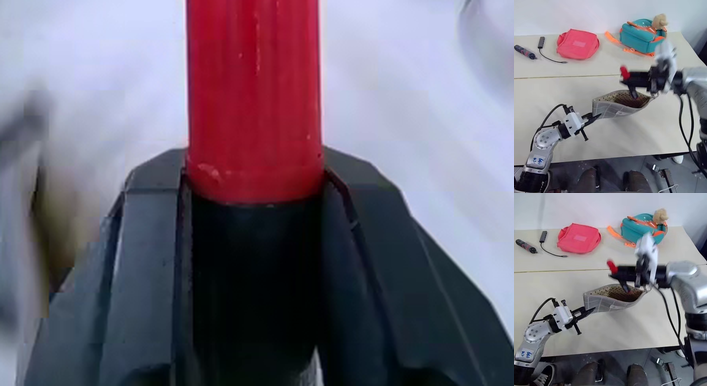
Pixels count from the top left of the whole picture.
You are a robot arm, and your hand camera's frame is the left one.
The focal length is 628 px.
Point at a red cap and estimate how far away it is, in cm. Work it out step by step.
Pixel: (252, 52)
Opposite edges: (187, 63), (319, 61)
Apparent span = √((319 − 187)² + (63 − 61)²) = 132 px
Real span ≈ 1.7 cm
Depth = focal length × real span ÷ apparent span = 628 × 1.7 ÷ 132 = 8.1 cm
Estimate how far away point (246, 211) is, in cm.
7.8
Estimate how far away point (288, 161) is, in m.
0.078
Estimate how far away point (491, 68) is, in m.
0.486
